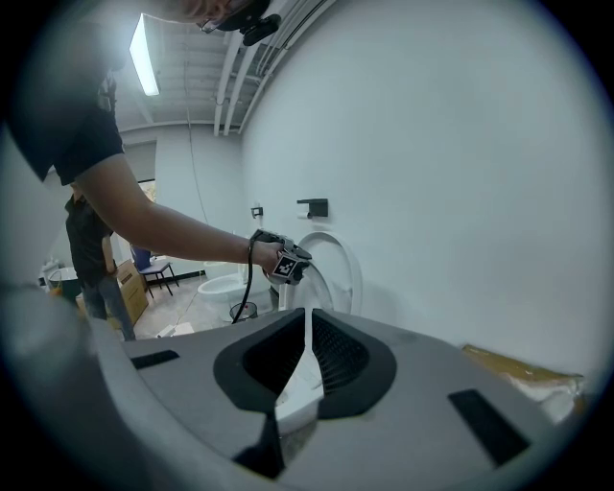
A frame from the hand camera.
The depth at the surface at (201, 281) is 209.1 centimetres.
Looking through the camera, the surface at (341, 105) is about 57.4 centimetres away.
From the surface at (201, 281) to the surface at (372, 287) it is 262.4 centimetres.
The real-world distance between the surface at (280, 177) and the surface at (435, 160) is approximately 110.8 centimetres.
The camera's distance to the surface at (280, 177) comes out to 119.3 centimetres.
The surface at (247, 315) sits 118.4 centimetres from the camera.
